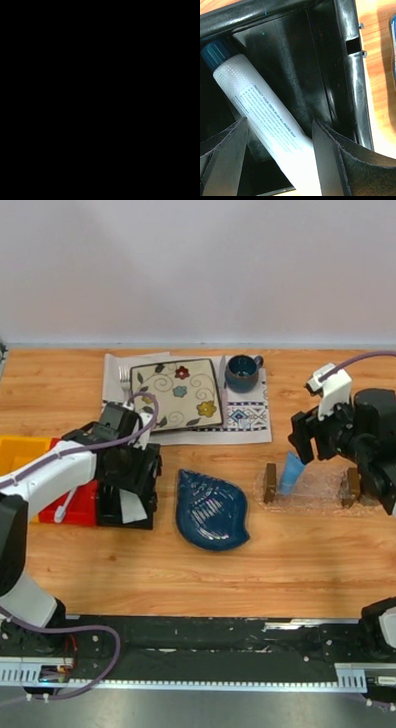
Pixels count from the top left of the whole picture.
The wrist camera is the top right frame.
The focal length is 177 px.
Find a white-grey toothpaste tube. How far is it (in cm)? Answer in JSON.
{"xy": [262, 112], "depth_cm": 14.0}
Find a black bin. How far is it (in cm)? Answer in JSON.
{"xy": [350, 85], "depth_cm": 9.7}
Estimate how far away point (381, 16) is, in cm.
15.1
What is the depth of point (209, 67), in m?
0.140
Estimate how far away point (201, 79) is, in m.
0.144
